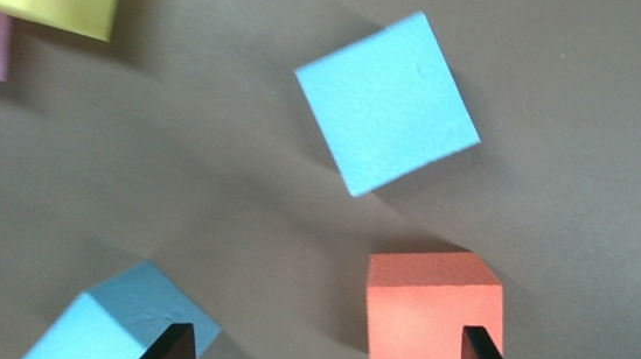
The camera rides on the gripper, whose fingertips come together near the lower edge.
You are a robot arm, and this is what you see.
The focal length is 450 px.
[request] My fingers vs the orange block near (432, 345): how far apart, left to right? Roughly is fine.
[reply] Probably 4 cm to the right.
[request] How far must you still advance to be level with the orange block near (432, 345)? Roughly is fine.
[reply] Approx. 4 cm.
